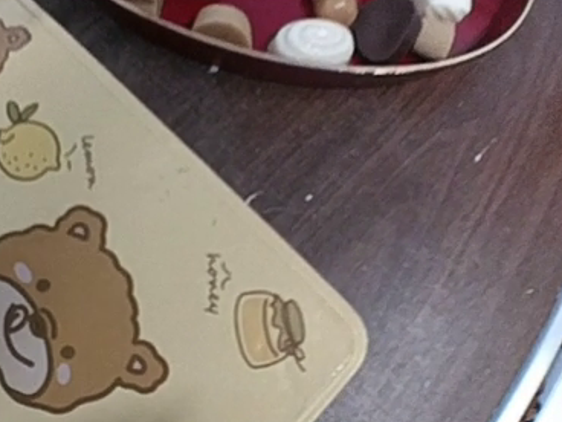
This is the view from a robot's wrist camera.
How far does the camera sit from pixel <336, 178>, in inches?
8.3 in

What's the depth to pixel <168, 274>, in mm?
132 mm

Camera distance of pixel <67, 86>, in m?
0.142 m

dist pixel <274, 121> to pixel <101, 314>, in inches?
4.6 in

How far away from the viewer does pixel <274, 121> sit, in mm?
212 mm

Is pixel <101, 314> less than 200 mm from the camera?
yes

